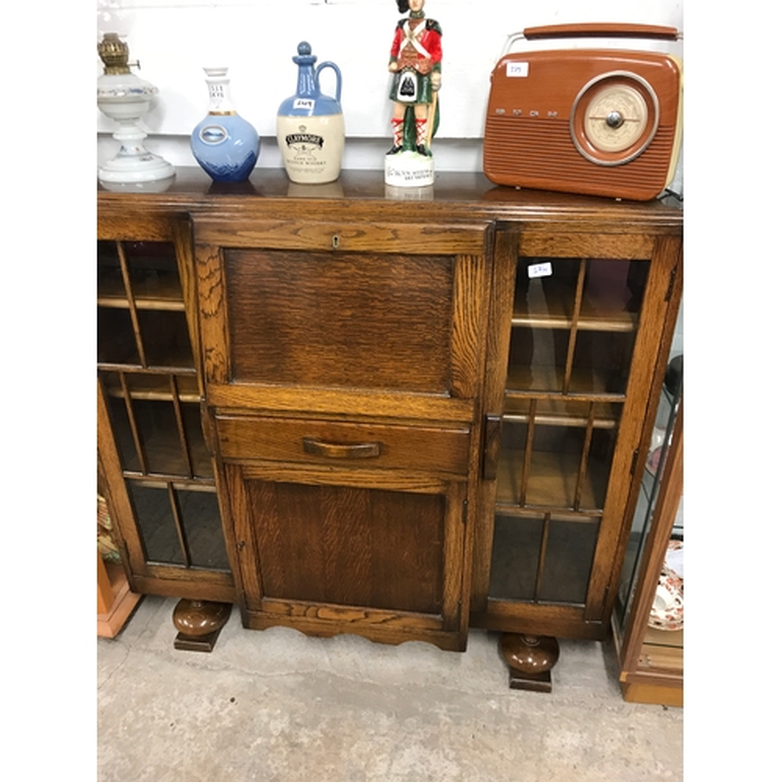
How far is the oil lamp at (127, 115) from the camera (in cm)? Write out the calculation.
Opposite edges: (115, 32), (119, 185)
Actual size ≈ 29.5 cm
Size in the image = √((119 - 115)² + (185 - 32)²) = 153 px
Focal length ≈ 640 px
Distance = focal length · actual size / size in the image = 640 · 29.5 / 153 = 123.4 cm
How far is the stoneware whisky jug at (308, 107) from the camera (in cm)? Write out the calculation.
Opposite edges: (307, 42), (306, 184)
Actual size ≈ 26.3 cm
Size in the image = √((307 - 306)² + (184 - 42)²) = 142 px
Distance = focal length · actual size / size in the image = 640 · 26.3 / 142 = 118.5 cm
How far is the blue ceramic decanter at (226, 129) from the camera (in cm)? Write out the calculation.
Opposite edges: (225, 67), (225, 183)
Actual size ≈ 21.4 cm
Size in the image = 183 - 67 = 116 px
Distance = focal length · actual size / size in the image = 640 · 21.4 / 116 = 118.1 cm
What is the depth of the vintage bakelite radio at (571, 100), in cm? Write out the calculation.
Opposite edges: (485, 111), (683, 111)
Actual size ≈ 33.0 cm
Size in the image = 683 - 485 = 198 px
Distance = focal length · actual size / size in the image = 640 · 33.0 / 198 = 106.7 cm
